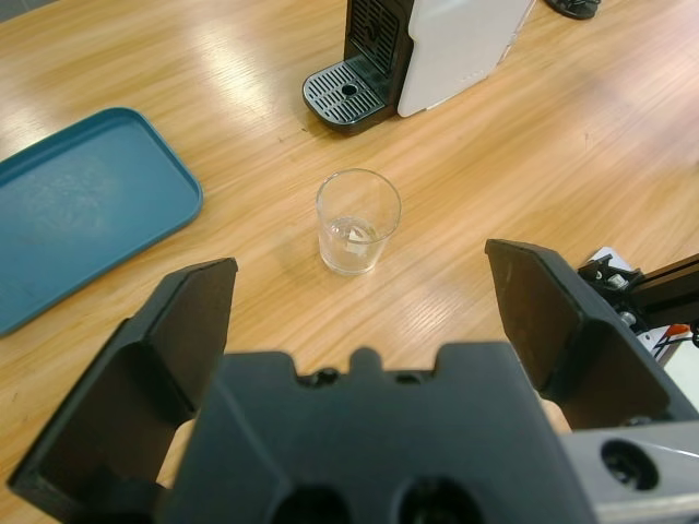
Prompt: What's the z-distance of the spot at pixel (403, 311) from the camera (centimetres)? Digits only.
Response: 33.1

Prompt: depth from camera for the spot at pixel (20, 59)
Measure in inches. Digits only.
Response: 14.7

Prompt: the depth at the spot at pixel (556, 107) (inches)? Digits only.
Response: 17.9

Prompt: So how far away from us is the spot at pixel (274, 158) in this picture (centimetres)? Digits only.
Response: 37.0

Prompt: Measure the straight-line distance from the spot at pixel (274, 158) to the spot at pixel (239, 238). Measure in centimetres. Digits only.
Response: 10.6

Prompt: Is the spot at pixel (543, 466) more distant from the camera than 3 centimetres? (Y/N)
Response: Y.

